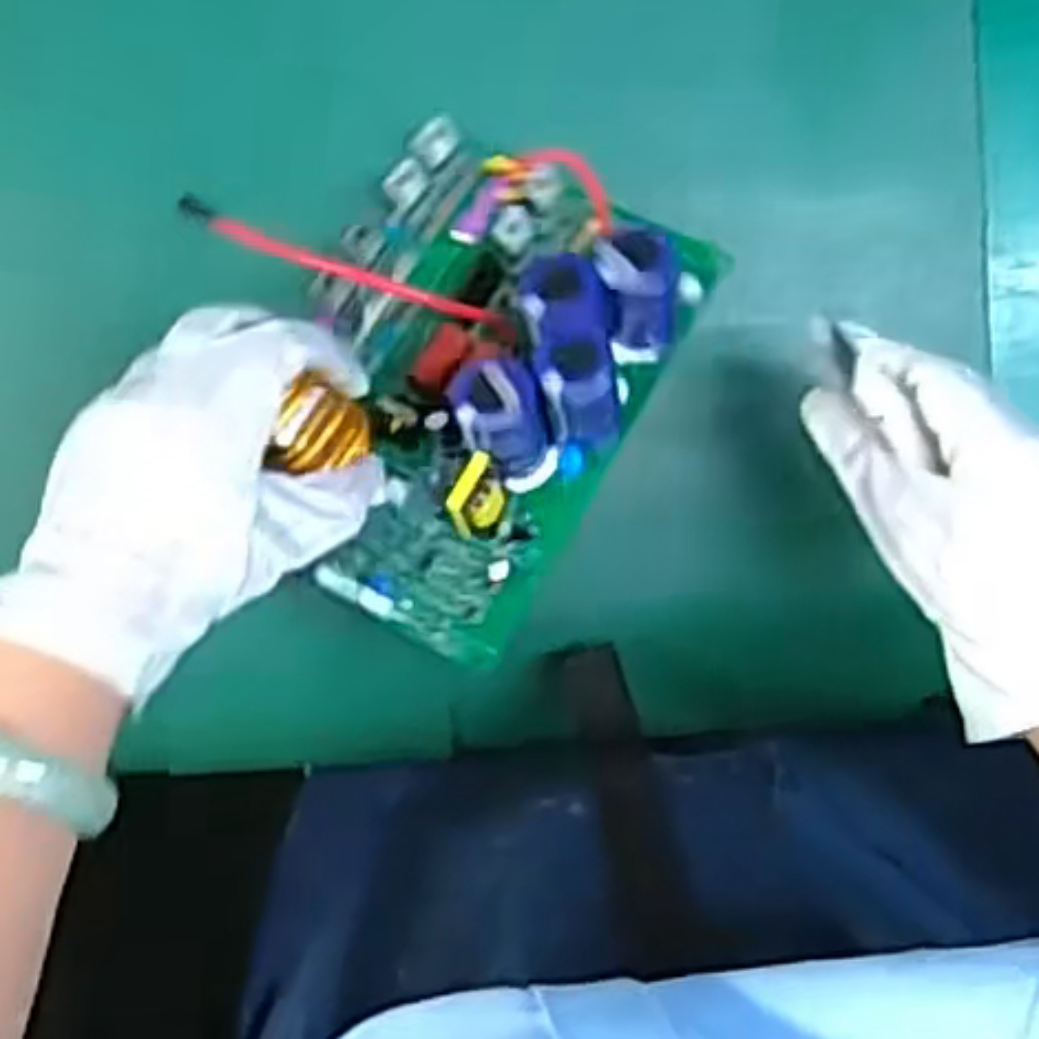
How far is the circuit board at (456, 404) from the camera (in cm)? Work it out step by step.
Opposite edges: (180, 198), (616, 453)
Real size: about 19.2 cm
Size in pixels = sqrt((616 - 180)^2 + (453 - 198)^2) = 505 px
Focal length: about 1390 px
Distance from the camera = focal length * real size / size in pixels = 1390 * 19.2 / 505 = 52.8 cm
